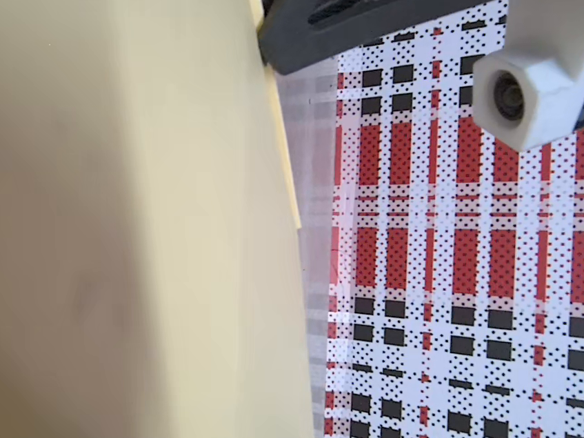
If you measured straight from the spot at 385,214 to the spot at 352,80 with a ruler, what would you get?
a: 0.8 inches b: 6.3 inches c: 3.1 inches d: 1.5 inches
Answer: b
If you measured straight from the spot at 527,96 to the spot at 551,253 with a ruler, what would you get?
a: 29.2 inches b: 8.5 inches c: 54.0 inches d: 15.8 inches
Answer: d
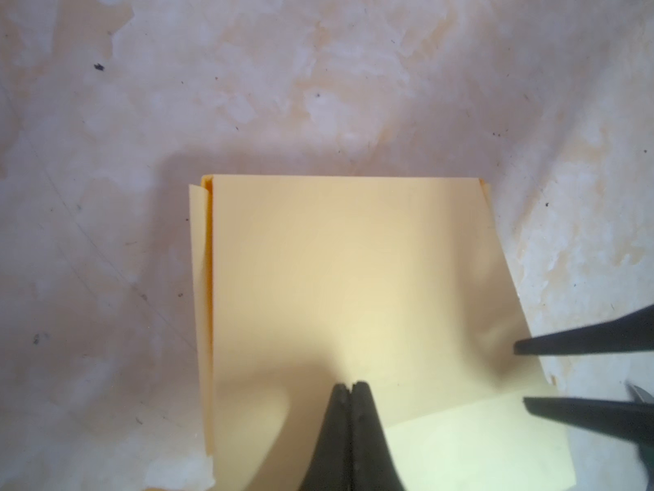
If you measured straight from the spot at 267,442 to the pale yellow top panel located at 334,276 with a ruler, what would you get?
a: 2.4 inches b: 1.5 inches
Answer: a
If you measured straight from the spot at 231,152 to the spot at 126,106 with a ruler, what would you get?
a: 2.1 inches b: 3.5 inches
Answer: a
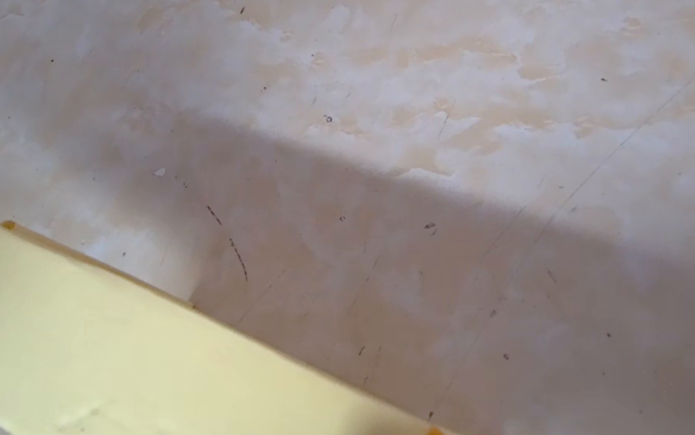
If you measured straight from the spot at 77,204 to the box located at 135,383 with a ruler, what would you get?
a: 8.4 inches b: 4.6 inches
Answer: a
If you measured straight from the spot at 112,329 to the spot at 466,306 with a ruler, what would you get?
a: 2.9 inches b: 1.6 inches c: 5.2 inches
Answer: c
